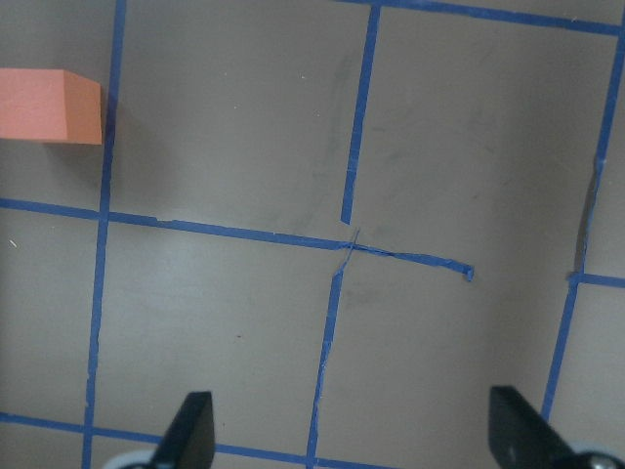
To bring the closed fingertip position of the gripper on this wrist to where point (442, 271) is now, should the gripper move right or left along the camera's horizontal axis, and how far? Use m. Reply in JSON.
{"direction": "right", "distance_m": 0.119}

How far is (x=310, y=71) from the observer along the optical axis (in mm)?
438

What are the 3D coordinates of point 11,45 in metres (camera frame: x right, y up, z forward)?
(-0.296, 0.185, 0.439)

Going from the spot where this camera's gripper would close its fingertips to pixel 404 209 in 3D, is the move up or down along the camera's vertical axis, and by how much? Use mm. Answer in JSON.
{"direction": "up", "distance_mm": 83}

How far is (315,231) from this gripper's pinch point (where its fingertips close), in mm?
306

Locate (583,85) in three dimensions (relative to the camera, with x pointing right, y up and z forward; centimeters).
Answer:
(25.7, 14.3, 43.2)

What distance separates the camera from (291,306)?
1.547ft

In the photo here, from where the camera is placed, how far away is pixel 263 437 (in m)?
0.493

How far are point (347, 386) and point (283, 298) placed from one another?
116 millimetres

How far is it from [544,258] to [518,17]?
23.4 cm

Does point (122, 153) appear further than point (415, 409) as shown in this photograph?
No

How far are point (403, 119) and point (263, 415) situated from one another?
0.342 meters

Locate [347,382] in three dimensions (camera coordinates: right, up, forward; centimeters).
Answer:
(3.5, -15.7, 48.1)

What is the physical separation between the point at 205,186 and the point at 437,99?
0.242m

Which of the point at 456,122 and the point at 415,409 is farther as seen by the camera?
the point at 415,409

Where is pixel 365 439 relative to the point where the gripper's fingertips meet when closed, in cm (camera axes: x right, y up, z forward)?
(4.3, -16.3, 32.9)

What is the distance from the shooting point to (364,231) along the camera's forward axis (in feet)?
1.503

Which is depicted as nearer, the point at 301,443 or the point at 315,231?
the point at 315,231

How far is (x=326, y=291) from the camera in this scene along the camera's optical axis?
0.468 m

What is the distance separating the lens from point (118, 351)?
48.4 cm

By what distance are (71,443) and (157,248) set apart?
0.804ft

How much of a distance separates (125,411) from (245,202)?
0.266m

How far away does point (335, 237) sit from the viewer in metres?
0.460

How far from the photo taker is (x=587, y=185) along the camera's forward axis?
445 mm

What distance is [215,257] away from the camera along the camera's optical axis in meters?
0.466
